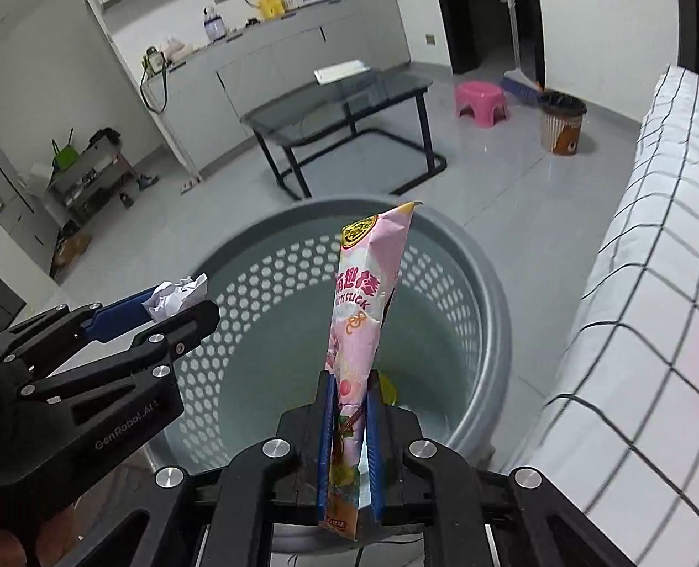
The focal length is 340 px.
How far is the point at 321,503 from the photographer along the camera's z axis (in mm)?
63

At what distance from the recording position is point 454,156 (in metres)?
1.532

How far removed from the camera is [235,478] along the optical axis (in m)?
0.062

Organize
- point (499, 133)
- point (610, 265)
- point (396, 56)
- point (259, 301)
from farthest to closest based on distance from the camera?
point (396, 56)
point (499, 133)
point (259, 301)
point (610, 265)

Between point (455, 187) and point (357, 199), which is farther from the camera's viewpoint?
point (455, 187)

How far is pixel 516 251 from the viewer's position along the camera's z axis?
3.573 ft

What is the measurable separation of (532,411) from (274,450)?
2.963ft

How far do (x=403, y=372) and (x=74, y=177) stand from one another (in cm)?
365.6

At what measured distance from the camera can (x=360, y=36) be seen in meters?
2.154

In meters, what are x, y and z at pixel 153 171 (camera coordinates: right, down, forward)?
(-1.811, -1.066, 2.668)

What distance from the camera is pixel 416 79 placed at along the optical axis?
4.033ft

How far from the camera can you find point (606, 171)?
122.7 centimetres

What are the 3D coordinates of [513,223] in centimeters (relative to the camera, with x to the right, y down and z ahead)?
(62.0, -23.3, 117.2)

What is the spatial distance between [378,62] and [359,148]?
4.166 feet

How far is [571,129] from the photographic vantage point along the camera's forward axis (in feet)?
4.063

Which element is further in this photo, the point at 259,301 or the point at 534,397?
the point at 534,397

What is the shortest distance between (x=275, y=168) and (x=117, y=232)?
1.468 m

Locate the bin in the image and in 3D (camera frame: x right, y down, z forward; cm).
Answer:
(478,282), at (7.4, -0.1, 18.8)
